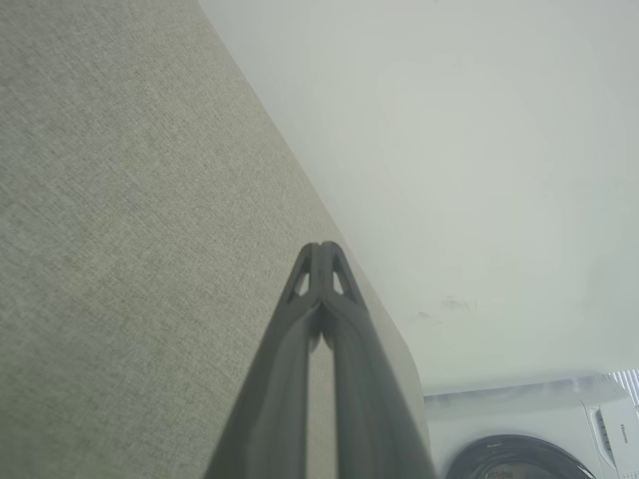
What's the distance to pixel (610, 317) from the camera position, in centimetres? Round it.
86 centimetres.
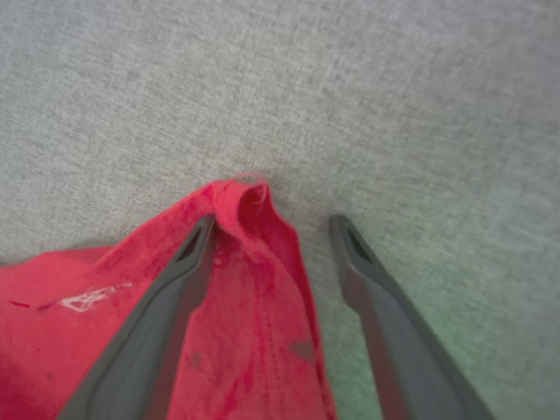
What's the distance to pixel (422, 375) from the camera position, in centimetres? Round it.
6 centimetres.
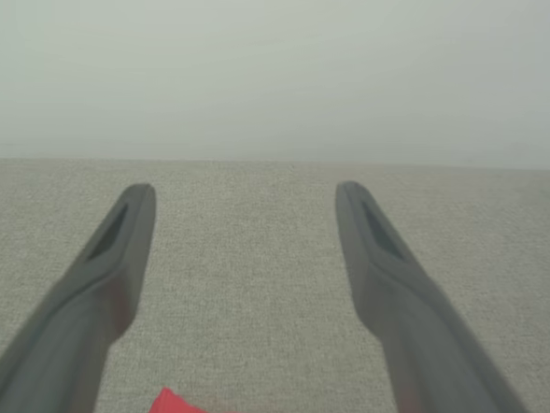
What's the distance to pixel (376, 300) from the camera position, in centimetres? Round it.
8 centimetres.
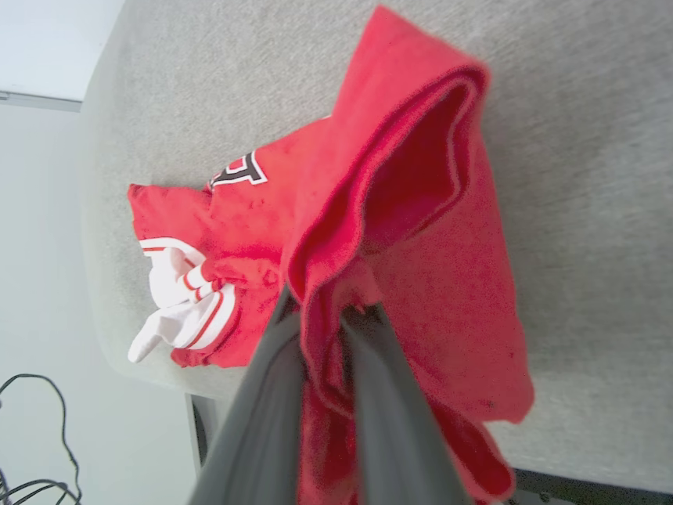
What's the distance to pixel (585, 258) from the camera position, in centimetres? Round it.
14 centimetres.
